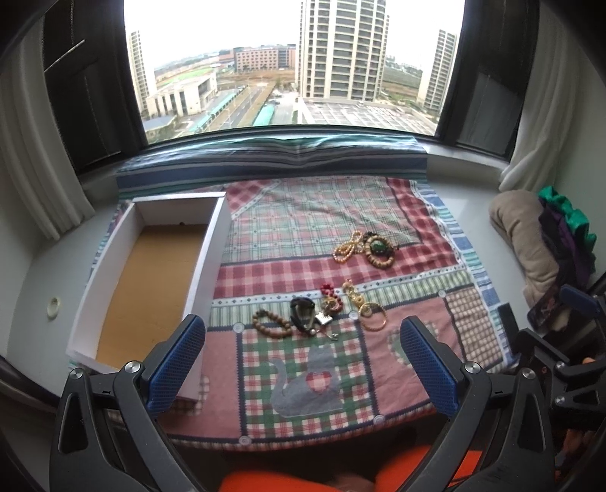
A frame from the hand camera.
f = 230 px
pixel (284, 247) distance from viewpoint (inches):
23.1
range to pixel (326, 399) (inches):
14.3
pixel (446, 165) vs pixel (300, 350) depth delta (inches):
14.7
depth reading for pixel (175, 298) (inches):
18.8
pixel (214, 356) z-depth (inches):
16.1
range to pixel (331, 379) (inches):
15.3
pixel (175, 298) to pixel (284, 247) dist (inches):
11.6
